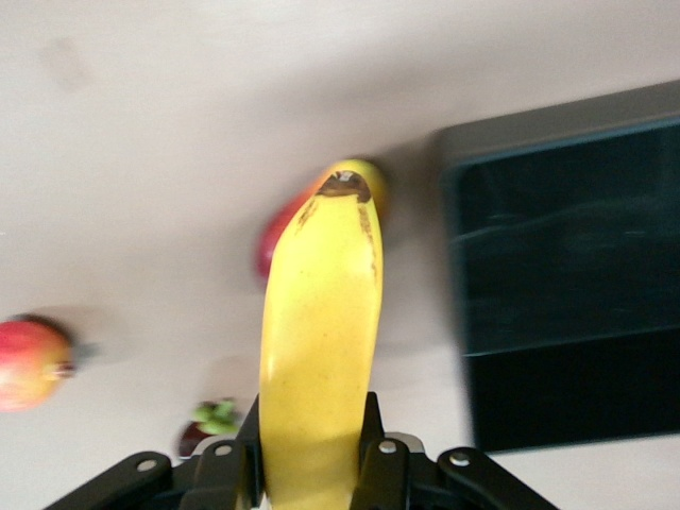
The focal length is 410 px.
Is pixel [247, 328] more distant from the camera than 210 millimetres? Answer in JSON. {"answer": true}
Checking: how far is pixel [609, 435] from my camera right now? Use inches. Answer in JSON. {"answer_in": 11.8}
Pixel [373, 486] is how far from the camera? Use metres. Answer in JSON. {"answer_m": 0.093}
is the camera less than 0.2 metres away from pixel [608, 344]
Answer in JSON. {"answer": false}
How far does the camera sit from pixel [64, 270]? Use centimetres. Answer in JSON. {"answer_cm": 35.8}
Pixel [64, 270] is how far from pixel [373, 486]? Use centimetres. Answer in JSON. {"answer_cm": 36.7}
